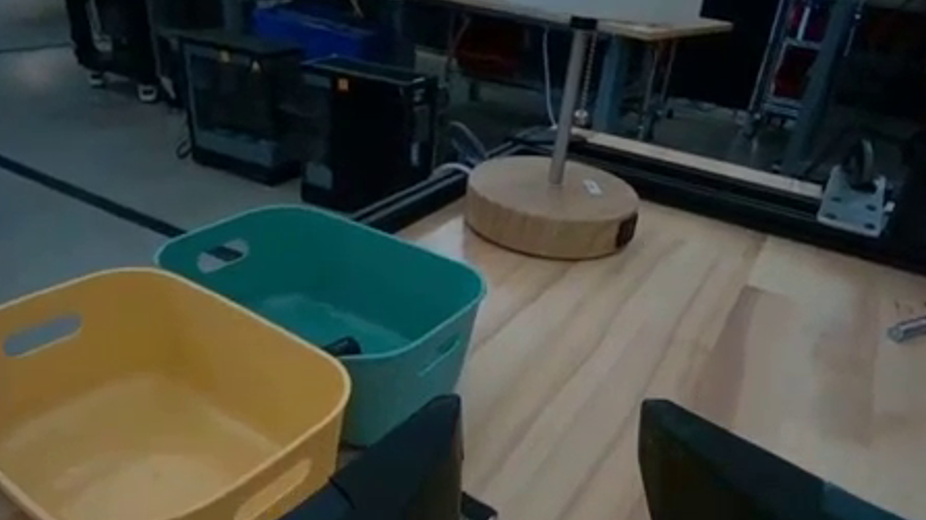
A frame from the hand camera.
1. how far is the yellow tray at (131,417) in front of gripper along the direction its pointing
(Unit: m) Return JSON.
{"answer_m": 0.179}
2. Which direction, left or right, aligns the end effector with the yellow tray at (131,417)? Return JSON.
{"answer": "left"}
